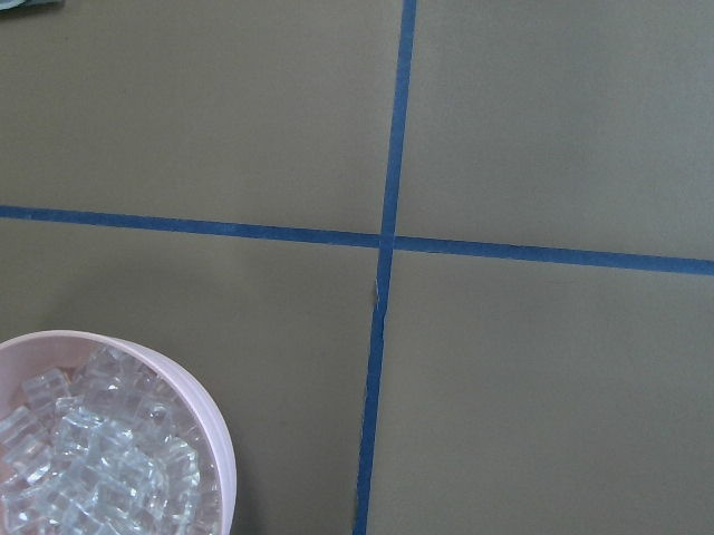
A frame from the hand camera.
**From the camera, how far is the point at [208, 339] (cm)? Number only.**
39.1

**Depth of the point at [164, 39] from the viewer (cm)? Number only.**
40.9

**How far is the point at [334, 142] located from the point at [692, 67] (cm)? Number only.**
25.5

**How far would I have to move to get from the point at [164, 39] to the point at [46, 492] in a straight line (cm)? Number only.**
34.1

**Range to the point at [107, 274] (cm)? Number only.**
40.5

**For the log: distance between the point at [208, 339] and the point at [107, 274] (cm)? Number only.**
9.7

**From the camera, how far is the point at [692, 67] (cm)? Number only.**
35.4

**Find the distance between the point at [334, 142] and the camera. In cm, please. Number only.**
38.6

